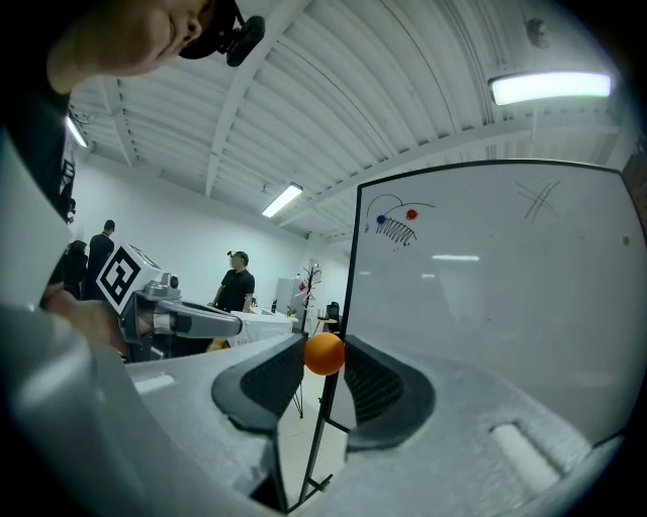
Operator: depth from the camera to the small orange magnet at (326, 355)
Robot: That's 3.8 in.
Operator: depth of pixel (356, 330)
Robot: That's 17.1 in.
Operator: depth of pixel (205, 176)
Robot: That's 88.1 in.
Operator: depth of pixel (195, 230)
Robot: That's 97.8 in.
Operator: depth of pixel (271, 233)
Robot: That's 138.2 in.
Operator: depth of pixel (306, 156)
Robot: That's 69.3 in.
